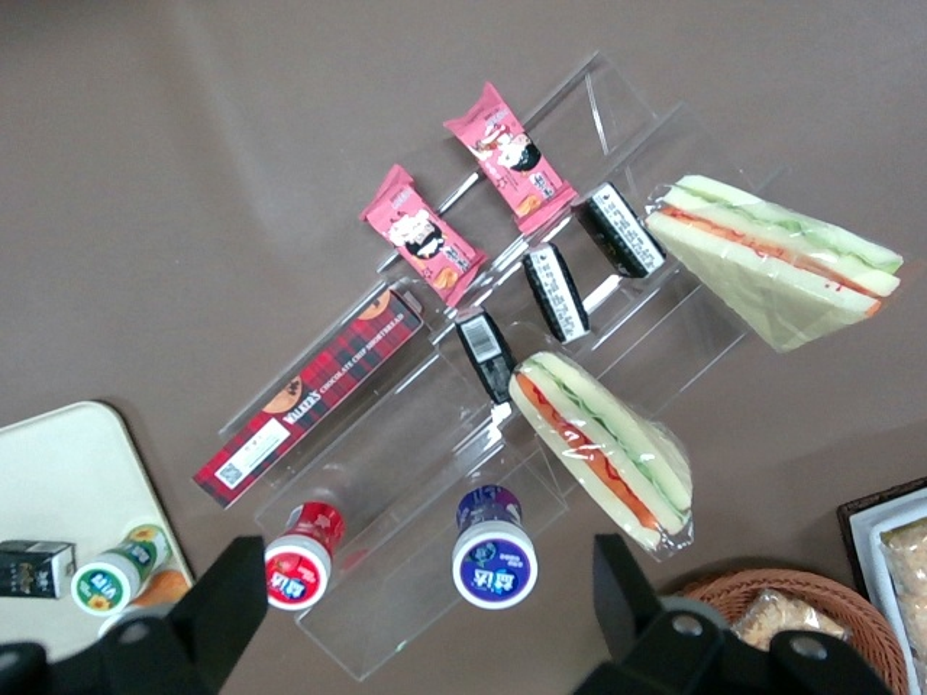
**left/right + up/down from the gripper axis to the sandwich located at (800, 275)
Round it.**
0.20 metres right / 0.07 metres up

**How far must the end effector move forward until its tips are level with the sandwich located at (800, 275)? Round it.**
Roughly 0.18 metres

